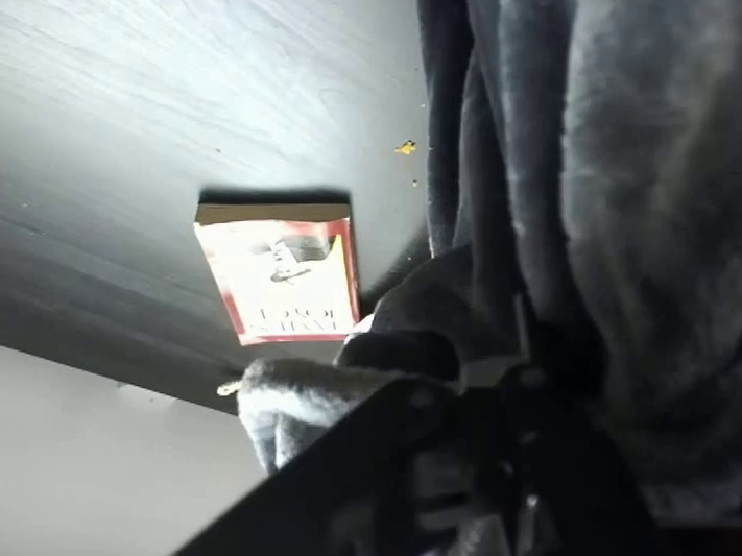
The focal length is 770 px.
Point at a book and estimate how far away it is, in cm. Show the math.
Position in the image: (277, 248)
Opposite edges: (212, 275), (354, 268)
Size in pixels = √((354 - 212)² + (275 - 268)²) = 142 px
Actual size ≈ 10.5 cm
Depth = focal length · actual size / size in pixels = 770 · 10.5 / 142 = 56.9 cm
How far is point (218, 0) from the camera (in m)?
0.39
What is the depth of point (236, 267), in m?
0.56
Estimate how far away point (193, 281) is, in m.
0.61
